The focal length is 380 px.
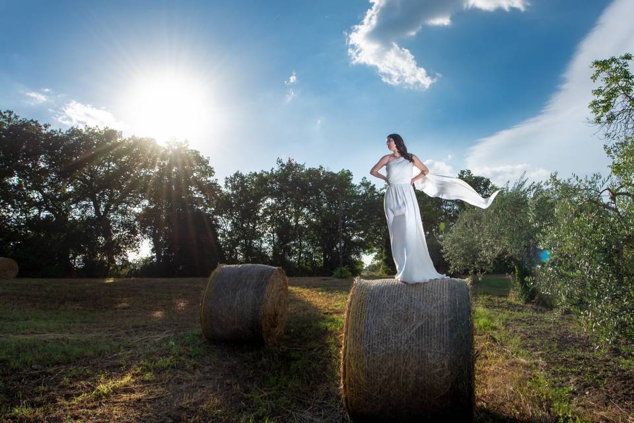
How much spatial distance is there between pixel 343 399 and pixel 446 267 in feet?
89.8

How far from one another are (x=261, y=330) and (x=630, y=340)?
19.1 ft

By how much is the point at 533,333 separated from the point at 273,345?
5513mm

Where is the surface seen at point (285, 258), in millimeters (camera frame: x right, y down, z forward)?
(-2722, 4040, 33375)

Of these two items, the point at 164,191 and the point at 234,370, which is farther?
the point at 164,191

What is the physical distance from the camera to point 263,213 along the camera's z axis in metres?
34.9

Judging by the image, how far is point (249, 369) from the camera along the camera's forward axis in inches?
249

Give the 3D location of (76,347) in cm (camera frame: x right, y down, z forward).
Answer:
(-436, 246, 696)

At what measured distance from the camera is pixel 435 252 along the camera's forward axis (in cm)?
2973

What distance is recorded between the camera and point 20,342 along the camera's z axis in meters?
7.16

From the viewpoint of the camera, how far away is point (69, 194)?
2870 centimetres

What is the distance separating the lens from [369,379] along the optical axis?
14.3ft

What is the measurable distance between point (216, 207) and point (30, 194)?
13.2 metres

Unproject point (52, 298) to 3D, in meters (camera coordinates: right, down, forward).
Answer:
(-9.50, 3.12, 13.82)

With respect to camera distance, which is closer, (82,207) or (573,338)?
(573,338)

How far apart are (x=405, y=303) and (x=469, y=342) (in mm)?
806

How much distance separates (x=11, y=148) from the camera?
26.2m

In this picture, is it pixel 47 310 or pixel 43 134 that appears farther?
pixel 43 134

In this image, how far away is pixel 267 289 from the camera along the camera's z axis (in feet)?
26.0

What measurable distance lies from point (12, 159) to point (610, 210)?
32.8 meters

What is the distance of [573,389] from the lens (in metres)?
5.28

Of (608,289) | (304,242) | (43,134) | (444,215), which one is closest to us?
(608,289)

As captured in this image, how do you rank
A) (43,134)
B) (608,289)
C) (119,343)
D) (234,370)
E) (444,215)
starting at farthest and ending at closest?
(444,215)
(43,134)
(119,343)
(234,370)
(608,289)
